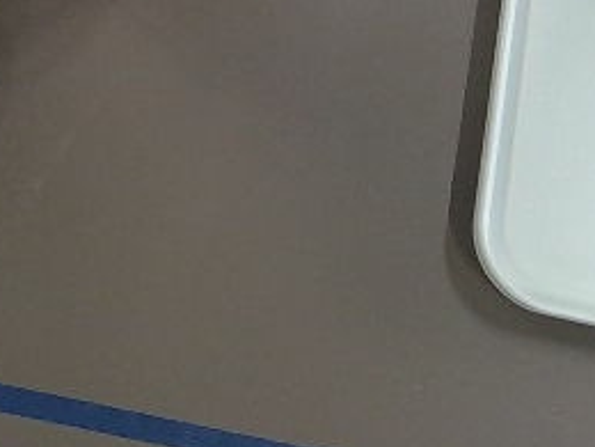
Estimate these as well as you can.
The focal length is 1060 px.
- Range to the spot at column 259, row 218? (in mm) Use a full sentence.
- The distance from the camera to the spot at column 259, row 218 is 421mm.
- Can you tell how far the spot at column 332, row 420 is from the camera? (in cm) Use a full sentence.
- In camera coordinates, the spot at column 332, row 420 has a depth of 40.8cm.
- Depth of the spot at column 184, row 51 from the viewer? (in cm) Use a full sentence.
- The range from the camera to the spot at column 184, row 51 is 43.2cm.
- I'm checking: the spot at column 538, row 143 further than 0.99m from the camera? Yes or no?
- No
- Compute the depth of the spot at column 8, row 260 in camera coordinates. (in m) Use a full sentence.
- From the lens, the spot at column 8, row 260 is about 0.397m away.
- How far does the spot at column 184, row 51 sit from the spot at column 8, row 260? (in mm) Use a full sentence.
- The distance of the spot at column 8, row 260 from the spot at column 184, row 51 is about 110mm.
